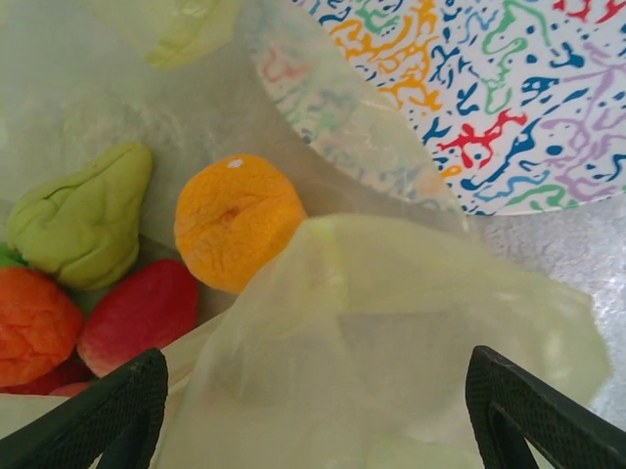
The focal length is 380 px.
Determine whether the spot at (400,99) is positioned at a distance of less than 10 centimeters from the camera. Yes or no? no
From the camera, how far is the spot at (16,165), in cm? 27.7 centimeters or so.
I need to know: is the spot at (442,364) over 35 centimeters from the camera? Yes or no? no
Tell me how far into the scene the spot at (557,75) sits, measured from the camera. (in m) 0.163 meters.
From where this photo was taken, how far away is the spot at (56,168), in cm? Depth: 26.5 centimeters.
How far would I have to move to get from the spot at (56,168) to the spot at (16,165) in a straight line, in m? Around 0.040 meters.
